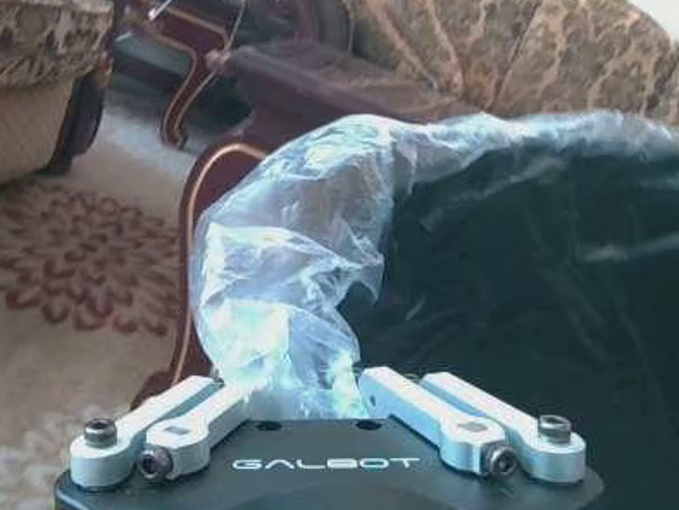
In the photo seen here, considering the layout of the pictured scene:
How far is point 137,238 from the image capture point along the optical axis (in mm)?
1390

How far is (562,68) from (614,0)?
0.327m

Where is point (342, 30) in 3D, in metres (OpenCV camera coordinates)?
(0.007, -0.631, 1.874)

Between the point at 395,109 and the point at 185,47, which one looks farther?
the point at 185,47

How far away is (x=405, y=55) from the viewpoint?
1.956 metres

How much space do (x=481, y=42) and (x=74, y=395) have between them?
1.967 meters

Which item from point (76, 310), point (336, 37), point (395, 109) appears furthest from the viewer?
point (336, 37)

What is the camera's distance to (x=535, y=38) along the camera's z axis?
7.933 feet

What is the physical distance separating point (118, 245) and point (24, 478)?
0.658 m

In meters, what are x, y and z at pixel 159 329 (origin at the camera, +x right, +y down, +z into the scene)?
(-0.301, 0.125, 1.121)

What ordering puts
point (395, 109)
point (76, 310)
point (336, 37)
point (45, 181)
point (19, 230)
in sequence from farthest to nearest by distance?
1. point (336, 37)
2. point (45, 181)
3. point (19, 230)
4. point (76, 310)
5. point (395, 109)

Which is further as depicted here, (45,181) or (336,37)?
(336,37)

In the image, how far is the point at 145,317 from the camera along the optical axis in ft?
3.723

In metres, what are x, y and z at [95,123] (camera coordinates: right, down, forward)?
(-0.567, -0.306, 1.513)

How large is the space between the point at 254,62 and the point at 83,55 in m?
0.622

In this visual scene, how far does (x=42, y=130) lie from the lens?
51.04 inches

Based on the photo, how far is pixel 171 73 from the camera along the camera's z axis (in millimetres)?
2726

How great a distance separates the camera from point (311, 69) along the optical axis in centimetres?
78.4

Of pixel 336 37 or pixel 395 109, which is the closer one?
pixel 395 109

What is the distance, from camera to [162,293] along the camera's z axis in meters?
1.235

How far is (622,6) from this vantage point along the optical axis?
2.455 metres

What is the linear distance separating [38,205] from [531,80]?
1767 mm

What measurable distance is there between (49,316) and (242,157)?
0.470 m
